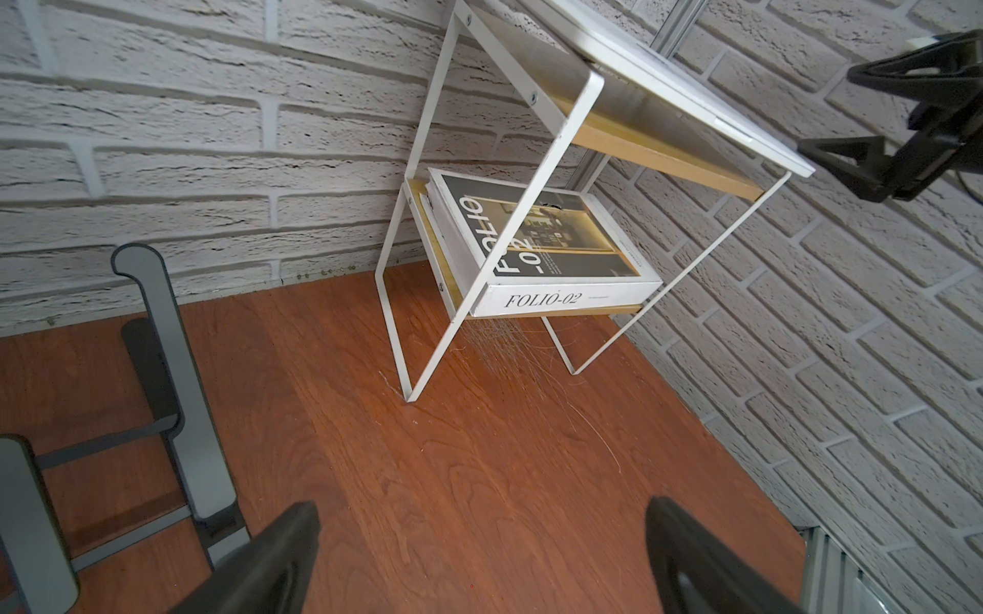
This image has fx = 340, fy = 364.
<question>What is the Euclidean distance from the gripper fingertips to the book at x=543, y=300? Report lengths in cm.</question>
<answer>27.2 cm.</answer>
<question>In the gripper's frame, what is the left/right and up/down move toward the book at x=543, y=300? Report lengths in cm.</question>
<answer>Right by 6.1 cm, then down by 5.9 cm.</answer>
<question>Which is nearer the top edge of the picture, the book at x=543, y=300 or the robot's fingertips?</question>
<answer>The book at x=543, y=300.</answer>
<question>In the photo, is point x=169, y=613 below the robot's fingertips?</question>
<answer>Yes.</answer>
